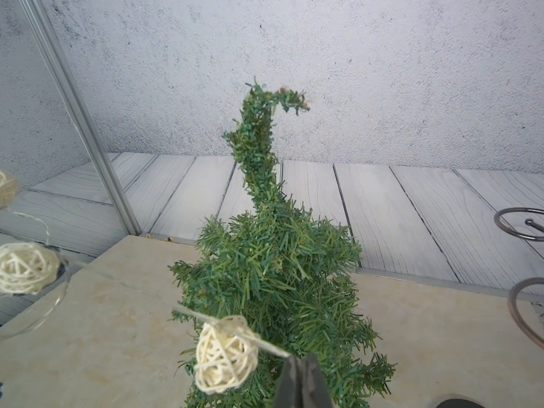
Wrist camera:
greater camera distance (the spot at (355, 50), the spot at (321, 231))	the spot at (355, 50)
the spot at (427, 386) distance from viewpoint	15 inches
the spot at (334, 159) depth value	23 inches
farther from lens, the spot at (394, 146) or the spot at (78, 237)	the spot at (78, 237)
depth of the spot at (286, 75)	21 inches
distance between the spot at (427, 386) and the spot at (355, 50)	22 inches
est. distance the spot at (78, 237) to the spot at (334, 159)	28 inches
